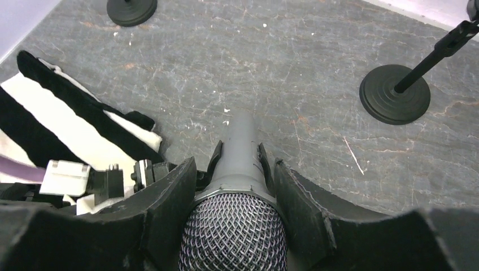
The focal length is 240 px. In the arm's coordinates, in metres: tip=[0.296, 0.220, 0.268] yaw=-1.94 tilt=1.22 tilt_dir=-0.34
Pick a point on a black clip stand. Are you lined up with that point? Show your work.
Black clip stand: at (395, 93)
Spot straight below the gripper: (251, 198)
Offset right in the image ≈ 0.244 m
Offset up in the image ≈ 0.165 m
Image right, in the arm's axes = (cos(yaw), sin(yaw)) = (cos(-1.94), sin(-1.94)) = (-0.361, -0.933)
Image up, in the arm's axes = (-sin(yaw), cos(yaw)) = (0.933, -0.361)
Move = offset right × image right + offset up × image up = 0.244 × (-0.361, -0.933) + 0.165 × (0.933, -0.361) = (0.066, -0.287) m
Target = tip + move = (0.296, 0.220) + (0.066, -0.287) = (0.362, -0.067) m
Length of the move = √(0.066² + (-0.287)²) = 0.294 m
Lined up (within 0.02 m)? 0.294 ≥ 0.02, so no
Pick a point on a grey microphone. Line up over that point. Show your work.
Grey microphone: at (233, 240)
Spot straight below the gripper: (251, 198)
Offset right in the image ≈ 0.005 m, after correcting for the viewing angle (in raw pixels, the point is left of the landing spot)
Offset up in the image ≈ -0.040 m
Image right, in the arm's axes = (cos(yaw), sin(yaw)) = (cos(-1.94), sin(-1.94)) = (-0.361, -0.933)
Image up, in the arm's axes = (-sin(yaw), cos(yaw)) = (0.933, -0.361)
Move = offset right × image right + offset up × image up = 0.005 × (-0.361, -0.933) + (-0.040) × (0.933, -0.361) = (-0.039, 0.010) m
Target = tip + move = (0.296, 0.220) + (-0.039, 0.010) = (0.257, 0.230) m
Length of the move = √((-0.039)² + 0.010²) = 0.040 m
Lined up before moving (within 0.02 m)? 0.040 ≥ 0.02, so no
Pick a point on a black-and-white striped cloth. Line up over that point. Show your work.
Black-and-white striped cloth: at (60, 126)
Spot straight below the gripper: (251, 198)
Offset right in the image ≈ -0.340 m
Offset up in the image ≈ 0.125 m
Image right, in the arm's axes = (cos(yaw), sin(yaw)) = (cos(-1.94), sin(-1.94)) = (-0.361, -0.933)
Image up, in the arm's axes = (-sin(yaw), cos(yaw)) = (0.933, -0.361)
Move = offset right × image right + offset up × image up = -0.340 × (-0.361, -0.933) + 0.125 × (0.933, -0.361) = (0.239, 0.272) m
Target = tip + move = (0.296, 0.220) + (0.239, 0.272) = (0.535, 0.492) m
Length of the move = √(0.239² + 0.272²) = 0.362 m
Lined up before moving (within 0.02 m)? 0.362 ≥ 0.02, so no
